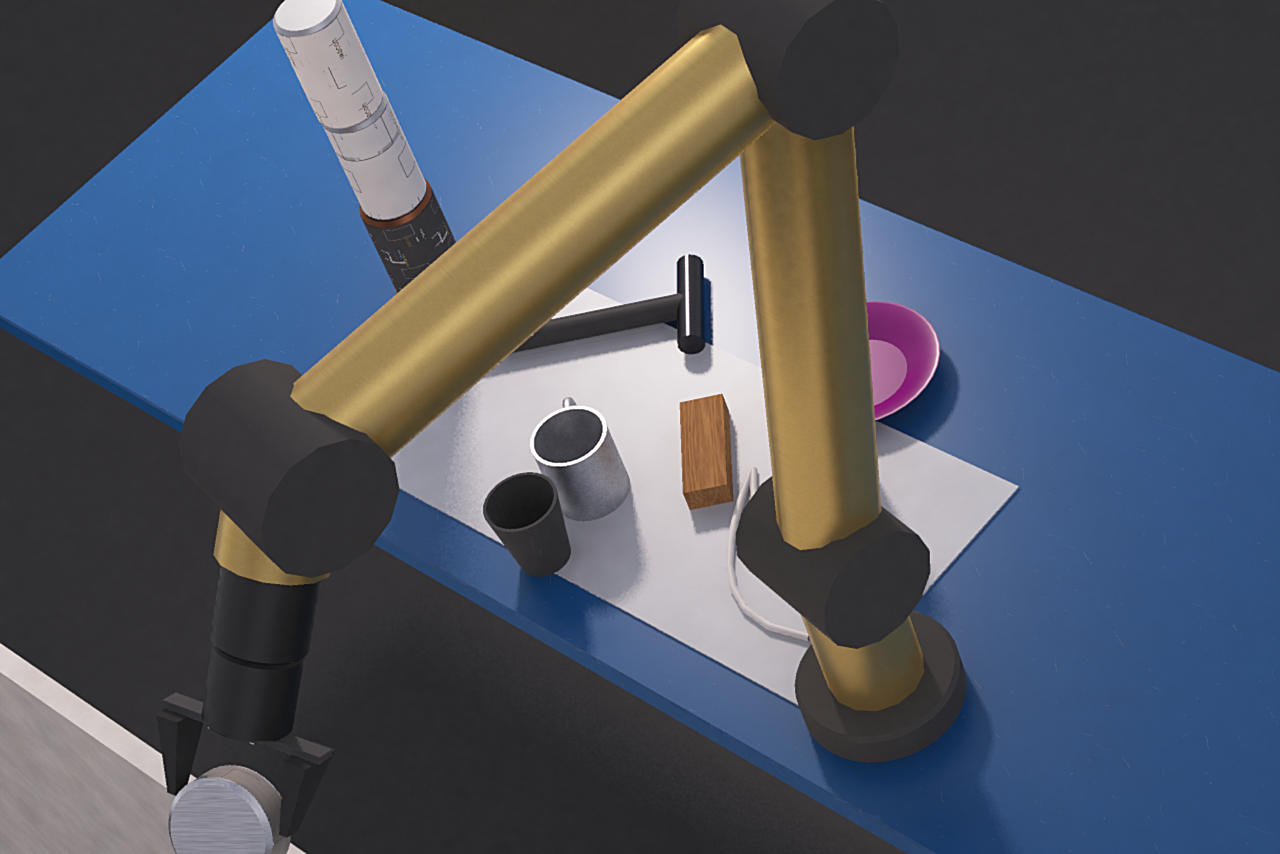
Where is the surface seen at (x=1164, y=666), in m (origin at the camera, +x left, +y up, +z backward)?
(-0.430, -0.197, -2.527)

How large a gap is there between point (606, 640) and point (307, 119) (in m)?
0.875

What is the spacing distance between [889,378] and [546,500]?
0.335 metres

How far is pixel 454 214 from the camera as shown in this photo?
3.161 meters

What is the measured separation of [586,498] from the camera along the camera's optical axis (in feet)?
9.163

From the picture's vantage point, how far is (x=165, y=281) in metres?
3.219

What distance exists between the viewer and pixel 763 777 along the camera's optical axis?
3639 mm

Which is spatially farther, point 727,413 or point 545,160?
point 545,160

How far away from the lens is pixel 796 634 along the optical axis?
264.9 centimetres

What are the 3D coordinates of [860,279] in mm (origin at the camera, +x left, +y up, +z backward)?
(-162, 108, -2258)

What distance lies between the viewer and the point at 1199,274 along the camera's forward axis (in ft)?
13.081

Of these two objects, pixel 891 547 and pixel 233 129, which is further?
pixel 233 129

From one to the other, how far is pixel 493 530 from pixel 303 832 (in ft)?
3.759

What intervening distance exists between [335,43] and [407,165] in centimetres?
17.0

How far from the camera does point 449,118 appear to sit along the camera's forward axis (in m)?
3.269

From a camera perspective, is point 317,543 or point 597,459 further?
point 597,459

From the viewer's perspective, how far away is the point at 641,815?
143.76 inches

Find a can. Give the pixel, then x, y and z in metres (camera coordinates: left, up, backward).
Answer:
(328, 61), at (0.283, 0.333, -2.803)
